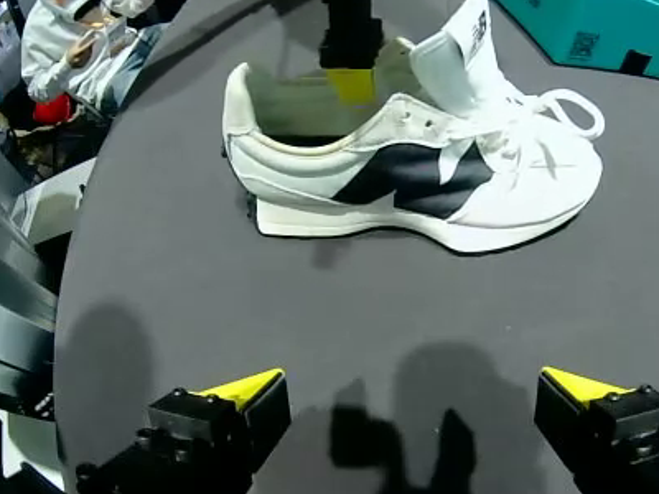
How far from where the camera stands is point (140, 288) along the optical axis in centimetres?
27.7

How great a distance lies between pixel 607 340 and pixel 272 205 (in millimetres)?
275

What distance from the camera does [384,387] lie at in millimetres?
213

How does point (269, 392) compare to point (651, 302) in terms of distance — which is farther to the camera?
point (651, 302)

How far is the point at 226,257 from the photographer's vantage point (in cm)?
27.7

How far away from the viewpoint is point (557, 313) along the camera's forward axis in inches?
8.36

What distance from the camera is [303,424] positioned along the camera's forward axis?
21.0 cm

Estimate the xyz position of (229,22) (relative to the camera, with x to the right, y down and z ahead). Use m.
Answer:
(-0.195, -0.378, 0.496)

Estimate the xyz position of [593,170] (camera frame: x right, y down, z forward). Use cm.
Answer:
(20.8, -6.5, 21.6)

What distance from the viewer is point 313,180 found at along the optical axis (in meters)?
0.219

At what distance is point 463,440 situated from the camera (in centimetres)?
18.7

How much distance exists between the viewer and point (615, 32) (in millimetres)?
280

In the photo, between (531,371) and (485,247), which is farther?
(485,247)

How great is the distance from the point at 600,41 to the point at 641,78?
0.422 ft

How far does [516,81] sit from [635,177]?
179 millimetres

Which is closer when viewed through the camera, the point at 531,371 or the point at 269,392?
the point at 269,392

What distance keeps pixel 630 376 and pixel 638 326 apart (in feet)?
0.144

